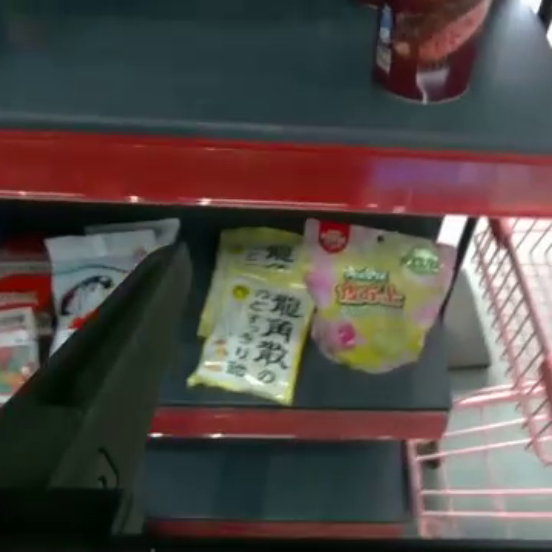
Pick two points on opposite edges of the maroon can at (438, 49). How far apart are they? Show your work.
Actual size ≈ 6.1 cm
Edge pixels: (375, 44), (476, 53)
Size in the image = √((476 - 375)² + (53 - 44)²) = 101 px
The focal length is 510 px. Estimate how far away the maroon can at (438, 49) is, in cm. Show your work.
Distance from the camera = focal length × actual size / size in the image = 510 × 6.1 / 101 = 30.8 cm
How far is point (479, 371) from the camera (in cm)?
120.9
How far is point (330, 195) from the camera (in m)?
0.311
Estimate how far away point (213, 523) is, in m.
0.936
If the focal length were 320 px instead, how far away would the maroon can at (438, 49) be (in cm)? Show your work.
Distance from the camera = focal length × actual size / size in the image = 320 × 6.1 / 101 = 19.3 cm
